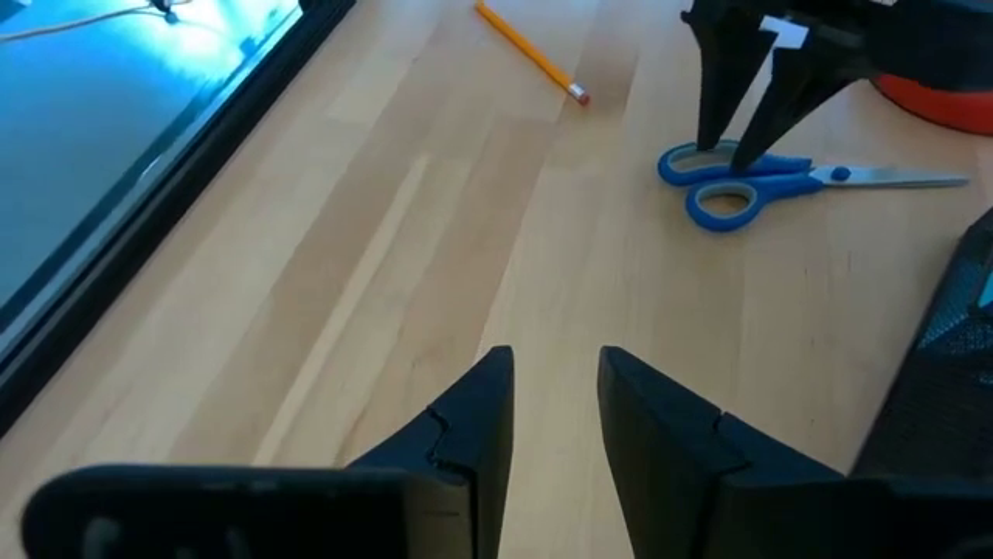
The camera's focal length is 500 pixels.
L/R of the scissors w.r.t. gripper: right
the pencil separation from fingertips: 15.2 in
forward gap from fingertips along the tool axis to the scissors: 9.2 in
